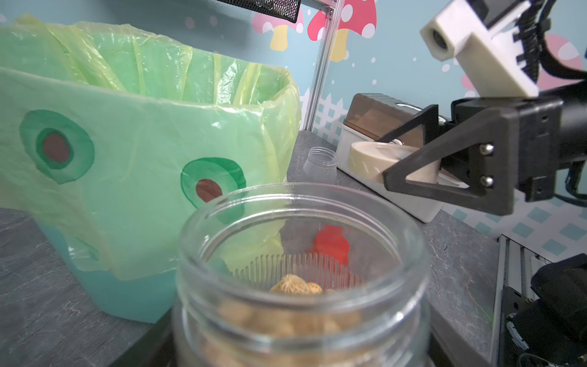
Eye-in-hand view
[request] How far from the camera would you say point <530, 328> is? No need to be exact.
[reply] approx. 31 cm
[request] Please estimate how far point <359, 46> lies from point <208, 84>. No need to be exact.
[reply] approx. 63 cm
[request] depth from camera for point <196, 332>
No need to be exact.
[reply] approx. 7 cm
